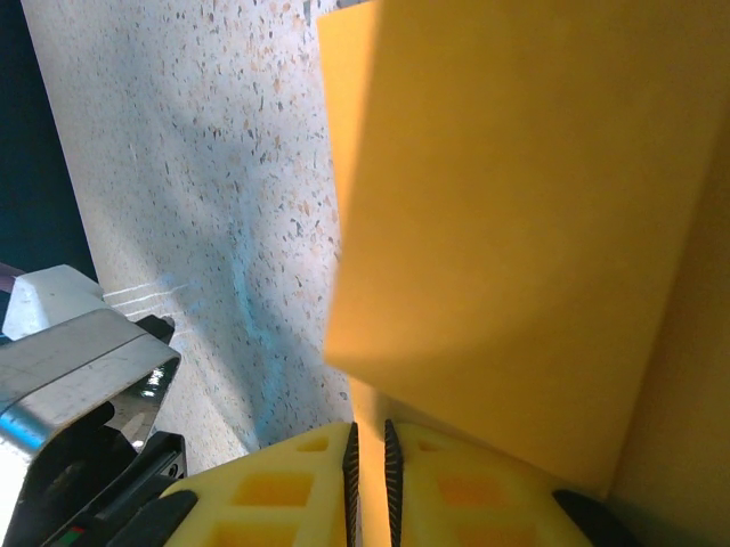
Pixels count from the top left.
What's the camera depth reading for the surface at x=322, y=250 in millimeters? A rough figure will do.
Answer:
105
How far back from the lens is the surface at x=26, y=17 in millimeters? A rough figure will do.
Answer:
425
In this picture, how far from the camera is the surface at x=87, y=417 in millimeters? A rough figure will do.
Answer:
94
